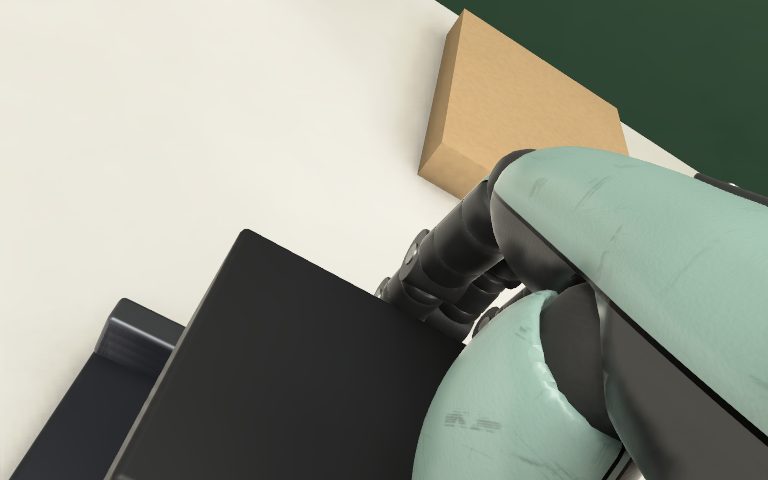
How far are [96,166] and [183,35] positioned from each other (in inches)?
5.51

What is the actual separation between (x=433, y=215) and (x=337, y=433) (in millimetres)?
278

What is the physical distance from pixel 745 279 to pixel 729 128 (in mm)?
1193

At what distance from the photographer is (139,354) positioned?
0.229 metres

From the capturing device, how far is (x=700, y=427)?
0.065 m

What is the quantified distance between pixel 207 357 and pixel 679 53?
1.085 m

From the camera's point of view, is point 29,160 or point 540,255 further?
point 29,160

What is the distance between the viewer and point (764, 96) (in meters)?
1.074

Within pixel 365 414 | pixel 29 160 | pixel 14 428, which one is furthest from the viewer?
pixel 29 160

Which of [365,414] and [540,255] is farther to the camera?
[365,414]

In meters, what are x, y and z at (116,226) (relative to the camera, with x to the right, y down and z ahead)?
(-0.115, -0.006, 0.288)

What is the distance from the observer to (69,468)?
0.673 ft

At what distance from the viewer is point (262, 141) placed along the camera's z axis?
38.0 centimetres

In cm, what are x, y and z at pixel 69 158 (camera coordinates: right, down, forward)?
(-14.1, -3.6, 29.9)

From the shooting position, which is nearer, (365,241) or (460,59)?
(365,241)

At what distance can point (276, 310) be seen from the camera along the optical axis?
0.166 metres

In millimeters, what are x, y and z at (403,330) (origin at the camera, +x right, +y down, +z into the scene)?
(5, 25, 185)

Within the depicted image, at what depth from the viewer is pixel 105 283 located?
0.874 ft

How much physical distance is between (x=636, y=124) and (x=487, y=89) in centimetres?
71.3

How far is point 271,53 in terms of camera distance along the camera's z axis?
44.9 centimetres

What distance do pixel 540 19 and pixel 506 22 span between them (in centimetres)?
5.3

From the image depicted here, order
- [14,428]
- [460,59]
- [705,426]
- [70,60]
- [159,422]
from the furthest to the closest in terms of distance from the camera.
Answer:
[460,59], [70,60], [14,428], [159,422], [705,426]

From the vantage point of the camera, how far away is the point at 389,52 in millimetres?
545
